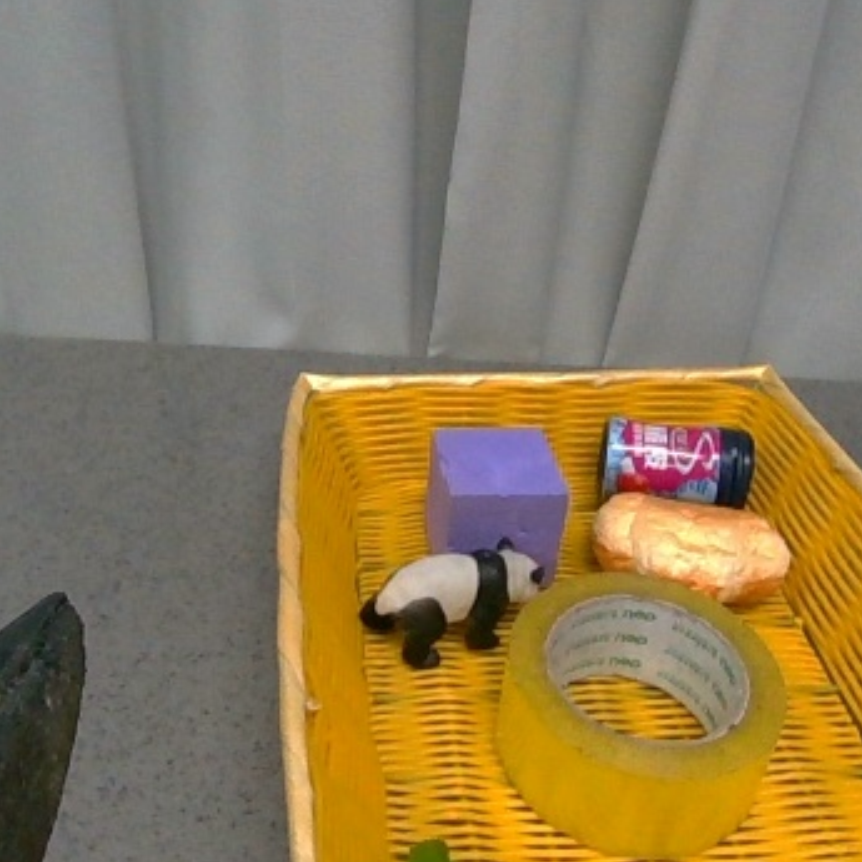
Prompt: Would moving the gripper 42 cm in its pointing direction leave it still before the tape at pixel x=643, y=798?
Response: No.

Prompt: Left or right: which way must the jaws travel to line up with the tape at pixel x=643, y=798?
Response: Right.

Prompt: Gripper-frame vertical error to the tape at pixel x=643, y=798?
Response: Down by 23.1 cm.

